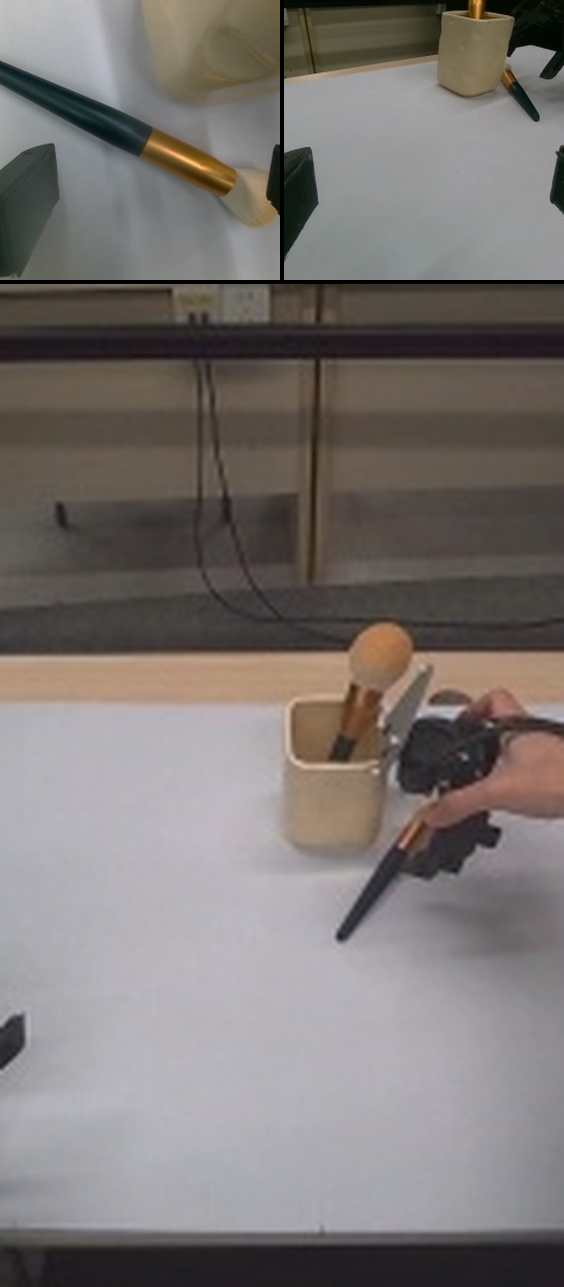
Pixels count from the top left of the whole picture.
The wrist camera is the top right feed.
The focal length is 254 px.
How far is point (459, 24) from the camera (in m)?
0.336
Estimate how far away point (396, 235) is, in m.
0.181
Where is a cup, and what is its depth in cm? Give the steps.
Position in the image: (475, 53)
Endpoints: (469, 95), (477, 20)
Size in pixels = √((477 - 469)² + (95 - 20)²) = 75 px
Actual size ≈ 10.2 cm
Distance = focal length × actual size / size in pixels = 254 × 10.2 / 75 = 34.5 cm
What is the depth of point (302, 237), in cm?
17.6
